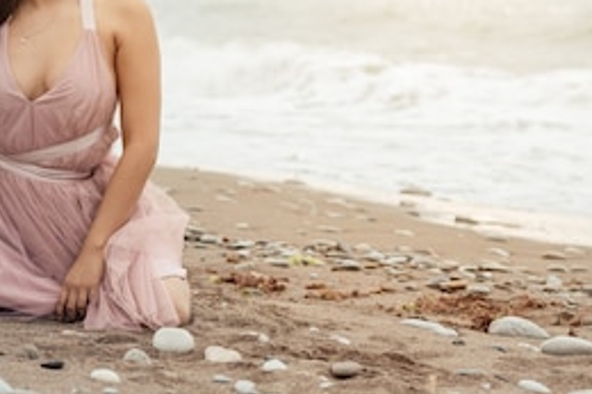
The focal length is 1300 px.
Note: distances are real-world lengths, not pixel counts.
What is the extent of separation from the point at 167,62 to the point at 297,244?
13939 millimetres

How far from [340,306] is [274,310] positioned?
1.45 feet

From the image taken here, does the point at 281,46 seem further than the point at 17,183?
Yes

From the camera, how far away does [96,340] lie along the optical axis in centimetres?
434

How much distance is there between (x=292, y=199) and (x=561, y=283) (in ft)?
8.84

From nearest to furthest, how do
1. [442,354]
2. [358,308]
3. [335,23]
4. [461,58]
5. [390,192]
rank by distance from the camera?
[442,354] < [358,308] < [390,192] < [461,58] < [335,23]

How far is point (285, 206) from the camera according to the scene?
8598 millimetres

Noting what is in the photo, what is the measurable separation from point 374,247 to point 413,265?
0.59m

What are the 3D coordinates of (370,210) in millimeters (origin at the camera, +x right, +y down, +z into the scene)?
(485, 89, 8726)

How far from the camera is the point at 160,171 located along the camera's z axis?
9.91m

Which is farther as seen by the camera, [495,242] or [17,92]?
[495,242]

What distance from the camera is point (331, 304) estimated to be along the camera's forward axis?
5.49m

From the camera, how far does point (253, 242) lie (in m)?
7.18

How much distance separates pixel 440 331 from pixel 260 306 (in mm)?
708

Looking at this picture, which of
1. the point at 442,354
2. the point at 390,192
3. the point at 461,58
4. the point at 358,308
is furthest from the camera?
the point at 461,58

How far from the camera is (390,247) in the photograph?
24.2ft

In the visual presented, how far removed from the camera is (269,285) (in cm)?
579

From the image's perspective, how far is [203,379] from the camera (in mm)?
3865

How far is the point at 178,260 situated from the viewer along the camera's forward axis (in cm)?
480

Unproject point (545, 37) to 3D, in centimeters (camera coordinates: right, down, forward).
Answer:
(443, -286, 2385)

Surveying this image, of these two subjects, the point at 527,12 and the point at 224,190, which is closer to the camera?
the point at 224,190

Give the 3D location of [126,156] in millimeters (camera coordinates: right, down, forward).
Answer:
(-618, -149, 4704)

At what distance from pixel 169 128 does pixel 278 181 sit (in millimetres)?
3891
